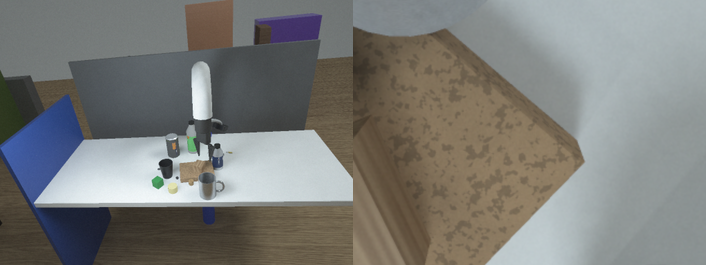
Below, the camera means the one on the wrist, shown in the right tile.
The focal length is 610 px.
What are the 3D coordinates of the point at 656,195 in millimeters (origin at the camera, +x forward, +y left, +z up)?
(246, -51, -25)

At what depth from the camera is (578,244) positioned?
0.824ft

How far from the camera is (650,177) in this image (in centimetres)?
24.3

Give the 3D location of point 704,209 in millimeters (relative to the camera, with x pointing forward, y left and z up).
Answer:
(248, -70, -31)

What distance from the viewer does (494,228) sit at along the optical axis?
219 millimetres

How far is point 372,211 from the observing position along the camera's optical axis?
0.177m

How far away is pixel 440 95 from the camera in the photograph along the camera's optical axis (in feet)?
0.666

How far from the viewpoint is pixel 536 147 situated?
210 mm

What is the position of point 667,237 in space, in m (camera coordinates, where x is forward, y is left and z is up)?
(0.252, -0.057, -0.043)

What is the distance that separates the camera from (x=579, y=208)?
9.69 inches

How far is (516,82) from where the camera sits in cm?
23.0

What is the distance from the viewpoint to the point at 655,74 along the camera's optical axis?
0.231m
